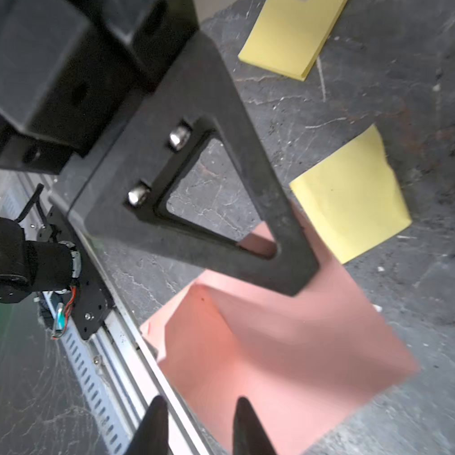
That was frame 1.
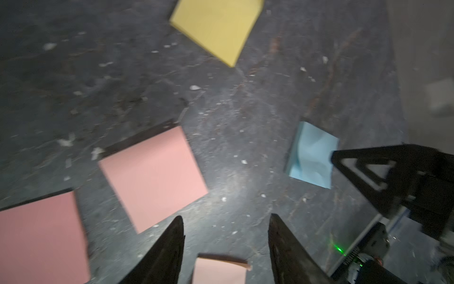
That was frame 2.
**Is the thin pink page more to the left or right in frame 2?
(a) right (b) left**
(b) left

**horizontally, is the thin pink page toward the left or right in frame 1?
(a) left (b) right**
(b) right

